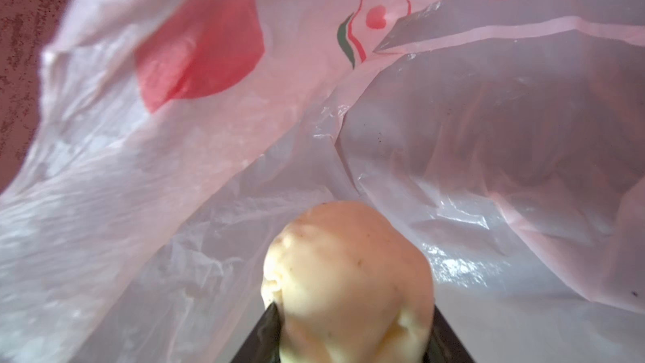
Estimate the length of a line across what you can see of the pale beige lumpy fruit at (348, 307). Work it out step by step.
Real size ~ 4.7 cm
Edge pixels: (282, 325), (432, 286)
Size in pixels = sqrt((432 - 282)**2 + (325 - 286)**2) = 155 px
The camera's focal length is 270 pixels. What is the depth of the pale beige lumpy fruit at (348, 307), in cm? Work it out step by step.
Distance from the camera = focal length * real size / size in pixels = 270 * 4.7 / 155 = 8.2 cm
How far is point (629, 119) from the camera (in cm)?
17.6
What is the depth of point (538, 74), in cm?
20.8
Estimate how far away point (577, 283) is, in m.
0.173
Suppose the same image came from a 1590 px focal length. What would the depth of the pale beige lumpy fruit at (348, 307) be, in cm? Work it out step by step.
Distance from the camera = focal length * real size / size in pixels = 1590 * 4.7 / 155 = 48.2 cm
